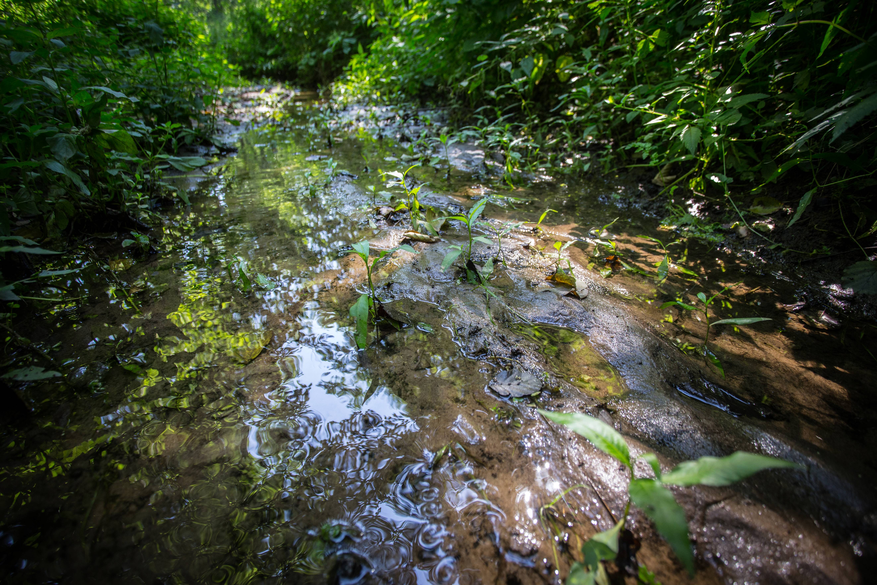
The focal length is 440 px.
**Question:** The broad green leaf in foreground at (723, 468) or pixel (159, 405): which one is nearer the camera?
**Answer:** broad green leaf in foreground at (723, 468)

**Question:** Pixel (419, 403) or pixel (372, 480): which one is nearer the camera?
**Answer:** pixel (372, 480)

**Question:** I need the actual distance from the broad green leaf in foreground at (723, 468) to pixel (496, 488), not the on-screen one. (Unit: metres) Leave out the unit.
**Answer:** 0.192

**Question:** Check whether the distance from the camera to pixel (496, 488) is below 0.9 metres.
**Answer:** Yes.

